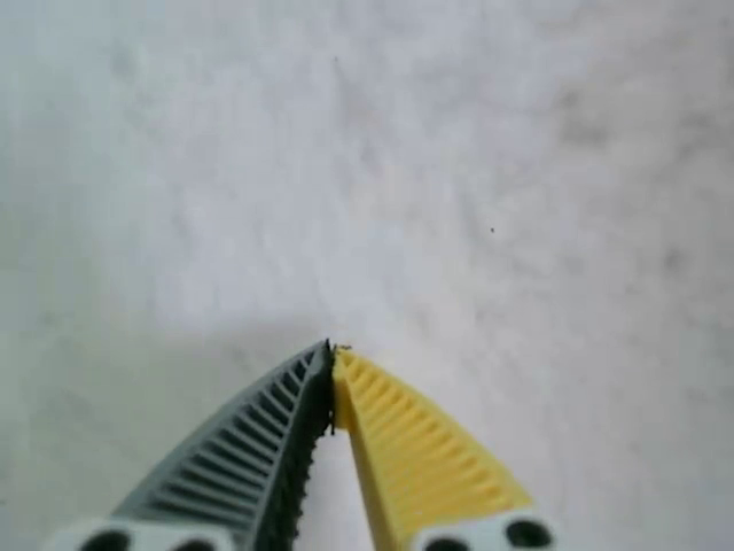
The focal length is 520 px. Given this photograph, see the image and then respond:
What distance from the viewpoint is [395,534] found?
0.256 feet

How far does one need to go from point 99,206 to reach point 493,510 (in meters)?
0.134

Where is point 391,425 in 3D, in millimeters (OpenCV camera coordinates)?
(4, 29, 101)

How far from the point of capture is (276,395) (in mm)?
108

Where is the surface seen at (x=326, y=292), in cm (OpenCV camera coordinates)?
(-1.2, 0.5, 14.5)

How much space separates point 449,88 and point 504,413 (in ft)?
0.307

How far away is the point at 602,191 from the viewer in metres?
0.146

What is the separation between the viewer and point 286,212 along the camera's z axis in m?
0.149

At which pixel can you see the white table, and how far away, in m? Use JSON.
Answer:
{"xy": [459, 172], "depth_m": 0.149}

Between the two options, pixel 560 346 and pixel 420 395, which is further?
pixel 560 346

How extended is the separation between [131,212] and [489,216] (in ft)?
0.339

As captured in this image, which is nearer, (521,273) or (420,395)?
(420,395)

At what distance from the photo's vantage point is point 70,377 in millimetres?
144

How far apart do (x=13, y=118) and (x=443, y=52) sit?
0.132m

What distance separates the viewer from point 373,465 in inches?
3.62

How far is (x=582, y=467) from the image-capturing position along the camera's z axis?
0.446ft

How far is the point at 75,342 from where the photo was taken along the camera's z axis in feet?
0.478
